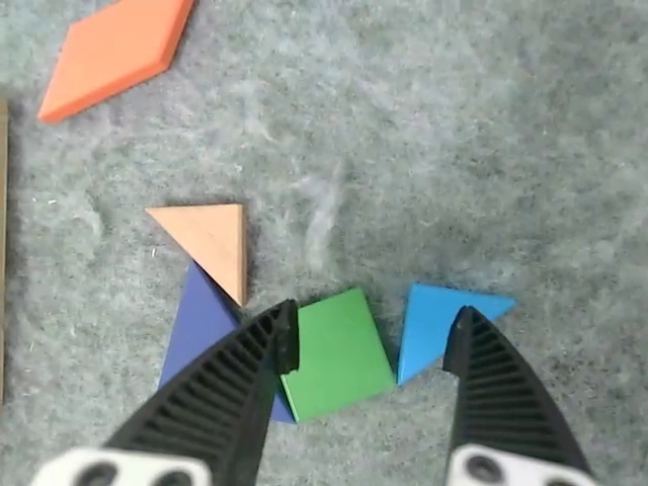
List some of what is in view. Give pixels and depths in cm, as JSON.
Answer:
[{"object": "green square", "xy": [336, 353], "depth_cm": 15.9}, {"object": "light blue triangle", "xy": [434, 322], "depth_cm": 15.7}]

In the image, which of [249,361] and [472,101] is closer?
[249,361]

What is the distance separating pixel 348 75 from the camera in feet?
0.558

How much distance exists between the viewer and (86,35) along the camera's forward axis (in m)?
0.172

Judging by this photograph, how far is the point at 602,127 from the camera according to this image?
6.36 inches

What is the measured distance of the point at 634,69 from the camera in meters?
0.161

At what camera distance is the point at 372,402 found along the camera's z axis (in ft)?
0.541

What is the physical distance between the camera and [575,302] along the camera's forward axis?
161mm

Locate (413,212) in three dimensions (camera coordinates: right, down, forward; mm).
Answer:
(34, -9, 167)

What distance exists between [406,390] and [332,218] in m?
0.067

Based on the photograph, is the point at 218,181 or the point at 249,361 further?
the point at 218,181

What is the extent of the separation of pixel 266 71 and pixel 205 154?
0.039 m

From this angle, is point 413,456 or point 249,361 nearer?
point 249,361

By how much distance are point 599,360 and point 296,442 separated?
0.110 metres

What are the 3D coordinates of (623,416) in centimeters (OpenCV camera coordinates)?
(10.5, 6.2, 15.8)

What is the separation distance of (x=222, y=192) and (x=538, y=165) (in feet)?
0.375

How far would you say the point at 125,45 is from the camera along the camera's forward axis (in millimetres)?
168

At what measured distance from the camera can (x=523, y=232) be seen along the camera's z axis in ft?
0.534
